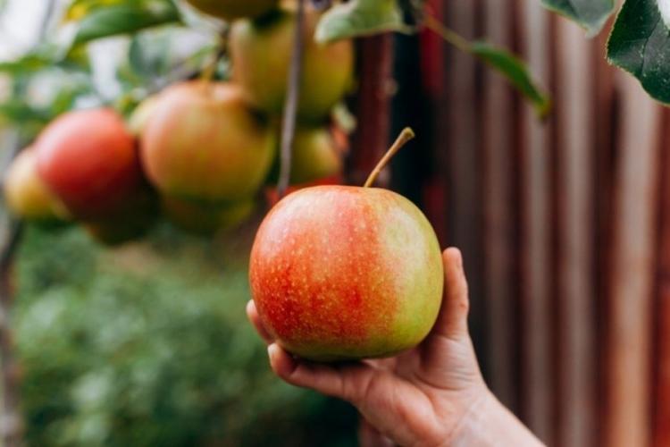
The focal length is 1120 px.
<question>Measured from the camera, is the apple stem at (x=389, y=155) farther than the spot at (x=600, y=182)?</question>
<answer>No</answer>
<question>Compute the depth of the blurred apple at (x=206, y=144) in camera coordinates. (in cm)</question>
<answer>70.4</answer>
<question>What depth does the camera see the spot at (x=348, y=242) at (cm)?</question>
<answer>48.9</answer>
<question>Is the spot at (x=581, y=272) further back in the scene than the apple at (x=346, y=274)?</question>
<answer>Yes</answer>
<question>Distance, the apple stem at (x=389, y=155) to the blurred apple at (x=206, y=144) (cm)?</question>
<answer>21.3</answer>
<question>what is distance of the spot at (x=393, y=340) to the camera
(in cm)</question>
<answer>50.3</answer>
